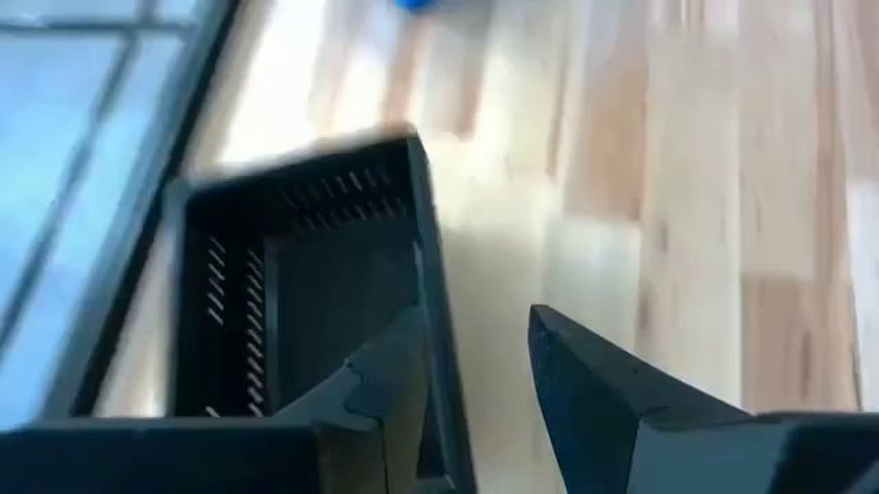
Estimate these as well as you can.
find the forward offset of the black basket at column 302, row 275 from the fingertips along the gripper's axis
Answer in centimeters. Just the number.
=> 11.8
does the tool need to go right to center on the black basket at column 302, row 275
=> no
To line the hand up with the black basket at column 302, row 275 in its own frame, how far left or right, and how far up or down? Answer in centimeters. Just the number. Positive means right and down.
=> -8.4, 3.6
